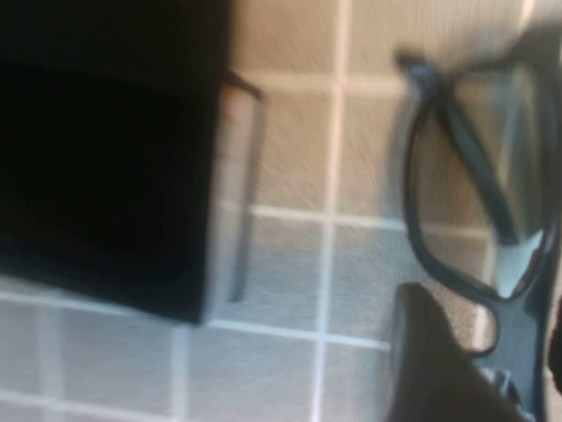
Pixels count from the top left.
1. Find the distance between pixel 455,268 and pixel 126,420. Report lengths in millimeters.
It's about 130 mm.
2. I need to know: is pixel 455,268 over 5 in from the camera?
yep
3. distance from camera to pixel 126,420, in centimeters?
Maybe 20.6 cm.
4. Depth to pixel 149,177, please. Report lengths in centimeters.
Estimated at 14.9 cm.
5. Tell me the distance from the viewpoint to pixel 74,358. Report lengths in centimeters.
It's about 20.7 cm away.
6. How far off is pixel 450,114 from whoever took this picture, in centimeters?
Roughly 16.3 cm from the viewpoint.
